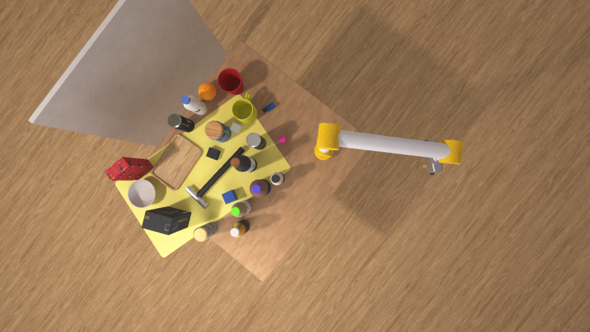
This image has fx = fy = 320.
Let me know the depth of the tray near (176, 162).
1.29m

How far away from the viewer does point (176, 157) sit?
1.29m

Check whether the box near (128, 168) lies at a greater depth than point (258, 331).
no

